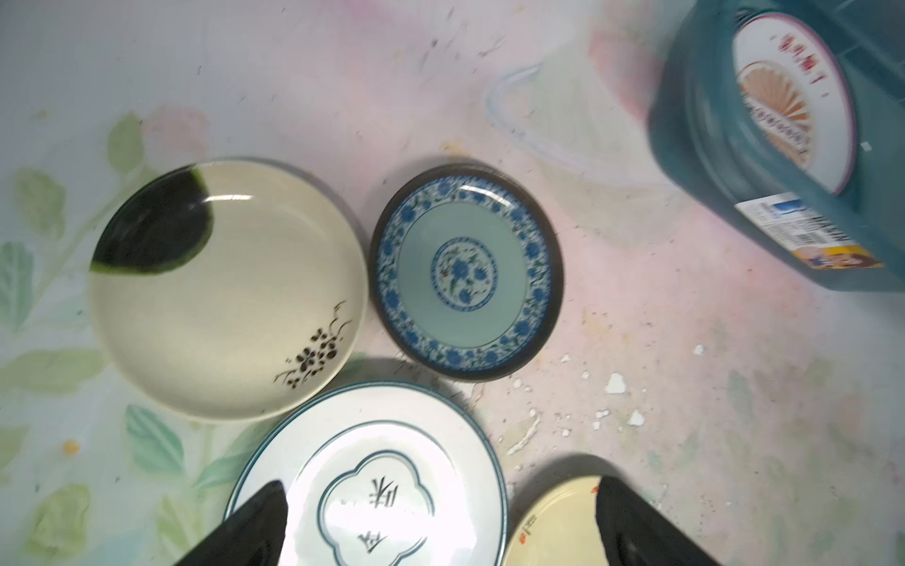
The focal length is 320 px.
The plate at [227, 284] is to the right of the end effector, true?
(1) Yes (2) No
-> 2
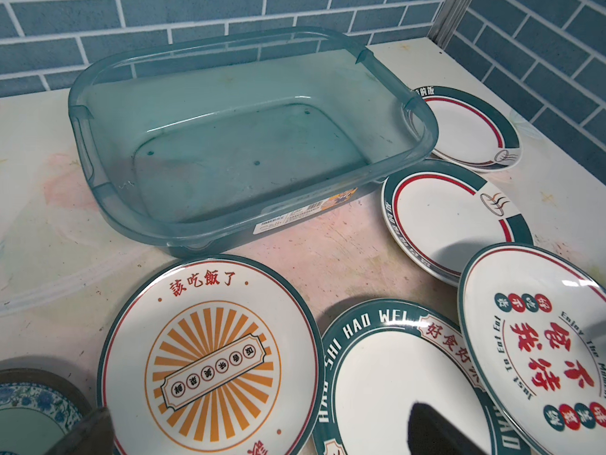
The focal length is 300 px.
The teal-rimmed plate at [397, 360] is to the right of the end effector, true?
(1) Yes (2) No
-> 1
